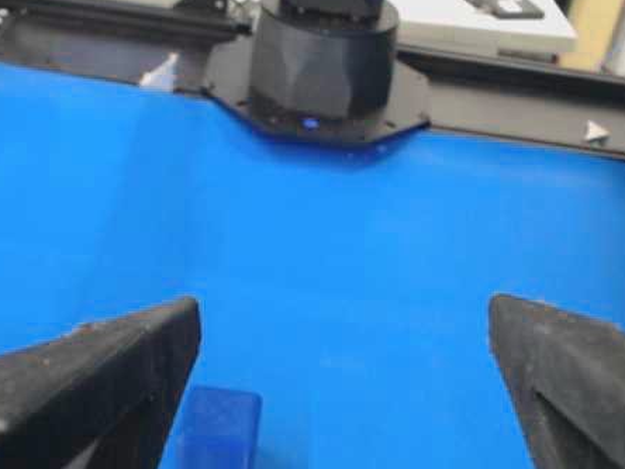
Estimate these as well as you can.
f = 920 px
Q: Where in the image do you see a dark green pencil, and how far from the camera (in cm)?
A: Not in frame
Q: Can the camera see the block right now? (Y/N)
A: Y
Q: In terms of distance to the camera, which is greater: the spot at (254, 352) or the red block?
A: Can't see any red block
